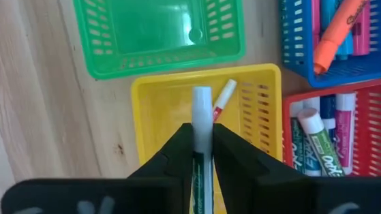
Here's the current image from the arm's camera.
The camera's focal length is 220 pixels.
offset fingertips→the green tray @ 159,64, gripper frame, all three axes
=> 25 millimetres left, 19 millimetres up, 59 millimetres forward
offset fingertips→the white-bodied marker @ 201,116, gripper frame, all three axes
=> 1 millimetre left, 11 millimetres up, 7 millimetres back
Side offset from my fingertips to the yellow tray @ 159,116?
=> 31 millimetres left
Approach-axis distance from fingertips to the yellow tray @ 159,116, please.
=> 100 millimetres
